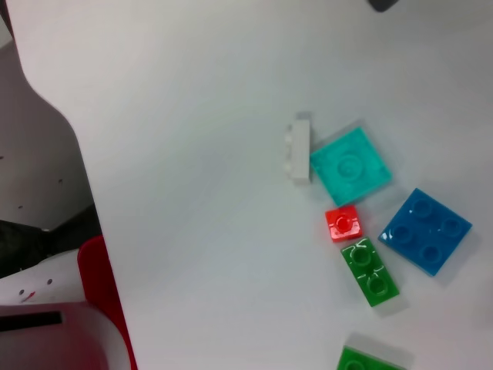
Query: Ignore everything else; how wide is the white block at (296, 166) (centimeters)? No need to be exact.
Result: Looks like 1 cm.
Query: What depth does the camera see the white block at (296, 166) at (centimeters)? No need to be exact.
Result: It's roughly 24 cm from the lens.
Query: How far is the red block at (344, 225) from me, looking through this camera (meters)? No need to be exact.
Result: Close to 0.24 m.
